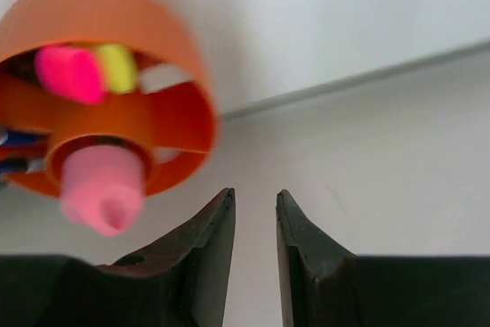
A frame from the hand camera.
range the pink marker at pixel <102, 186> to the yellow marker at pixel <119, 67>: 0.06 m.
